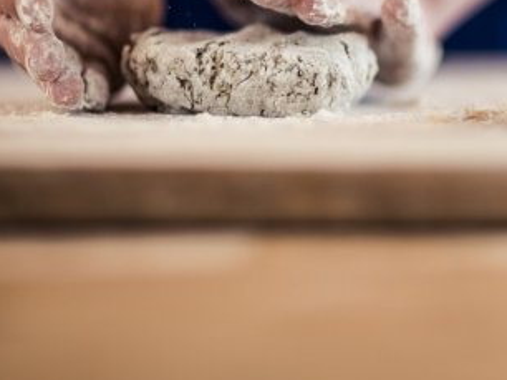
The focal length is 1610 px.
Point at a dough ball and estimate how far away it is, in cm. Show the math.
Location: (249, 72)
Endpoints: (123, 68), (375, 72)
Size in pixels = √((375 − 123)² + (72 − 68)²) = 252 px
Actual size ≈ 11.0 cm
Distance = focal length × actual size ÷ size in pixels = 1610 × 11.0 ÷ 252 = 70.3 cm
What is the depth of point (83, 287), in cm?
52.8
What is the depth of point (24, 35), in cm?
71.5
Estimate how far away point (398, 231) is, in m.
0.541
